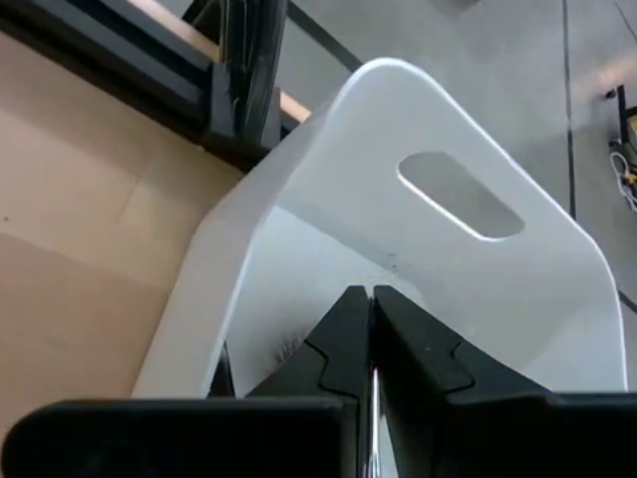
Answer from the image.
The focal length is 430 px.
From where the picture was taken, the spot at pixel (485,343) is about 7.4 in away.
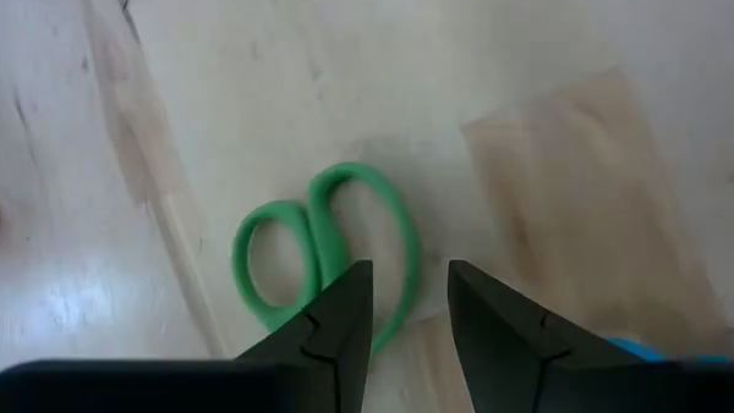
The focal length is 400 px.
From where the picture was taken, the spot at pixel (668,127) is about 3.9 in away.
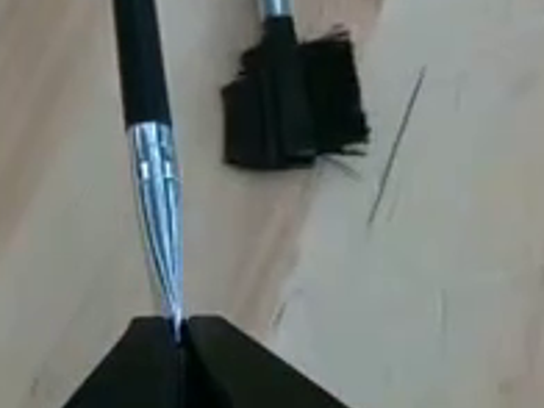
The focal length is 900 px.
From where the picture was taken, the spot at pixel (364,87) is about 6.9 in away.
